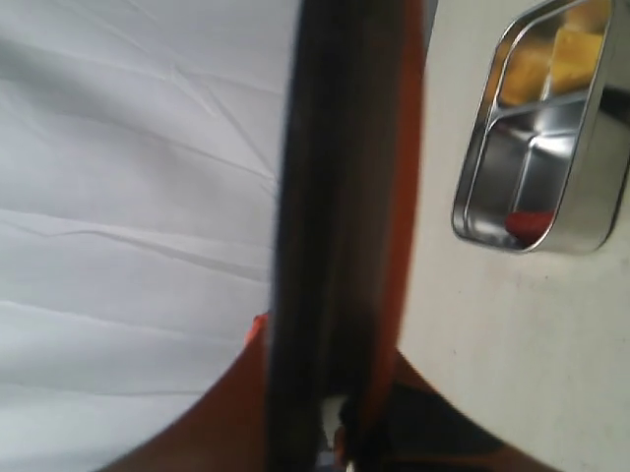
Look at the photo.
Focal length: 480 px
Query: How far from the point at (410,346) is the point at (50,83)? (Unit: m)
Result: The direct distance between the point at (50,83) and the point at (410,346) works out to 0.621 meters.
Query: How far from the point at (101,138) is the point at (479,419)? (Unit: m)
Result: The direct distance between the point at (479,419) and the point at (101,138) works out to 0.614 meters.
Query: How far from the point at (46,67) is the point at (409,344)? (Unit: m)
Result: The direct distance between the point at (409,344) and the point at (46,67) works out to 0.636 meters.
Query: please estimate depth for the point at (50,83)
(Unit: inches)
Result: The point at (50,83) lies at roughly 27.7 inches from the camera.
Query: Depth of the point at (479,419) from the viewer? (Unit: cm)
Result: Relative to the camera, the point at (479,419) sits at a depth of 45.9 centimeters.
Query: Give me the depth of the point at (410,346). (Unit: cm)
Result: The camera is separated from the point at (410,346) by 61.8 centimeters.
